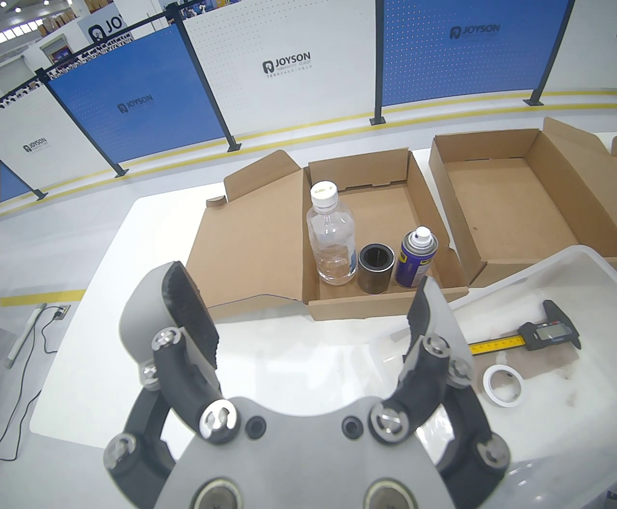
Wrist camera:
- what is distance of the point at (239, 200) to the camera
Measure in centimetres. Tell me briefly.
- Roughly 53 cm from the viewpoint.
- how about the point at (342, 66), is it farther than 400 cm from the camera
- No
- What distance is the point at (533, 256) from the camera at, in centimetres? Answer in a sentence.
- Its depth is about 35 cm.
